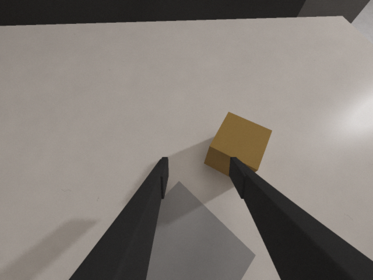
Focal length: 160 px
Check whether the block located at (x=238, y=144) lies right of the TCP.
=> yes
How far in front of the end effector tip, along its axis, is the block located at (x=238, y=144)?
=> about 1.3 centimetres
